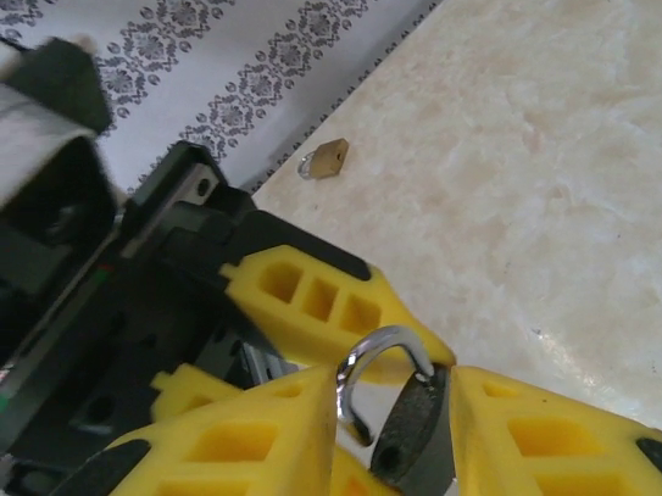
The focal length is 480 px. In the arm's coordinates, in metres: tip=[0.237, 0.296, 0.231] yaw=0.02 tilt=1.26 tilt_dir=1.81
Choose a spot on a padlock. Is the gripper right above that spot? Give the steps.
Padlock: at (409, 429)
Where the gripper would land: below the picture
Offset right in the picture ≈ -0.017 m
Offset up in the picture ≈ 0.003 m
Picture right, in the arm's axes = (cos(yaw), sin(yaw)) = (cos(0.02), sin(0.02)) = (1.000, 0.020)
Picture up, in the arm's axes = (-sin(yaw), cos(yaw)) = (-0.020, 1.000)
Move = offset right × picture right + offset up × picture up = -0.017 × (1.000, 0.020) + 0.003 × (-0.020, 1.000) = (-0.017, 0.003) m
Goal = tip + move = (0.237, 0.296) + (-0.017, 0.003) = (0.220, 0.299) m
Distance to move = √((-0.017)² + 0.003²) = 0.017 m
Lined up (within 0.02 m)? 0.017 < 0.02, so yes
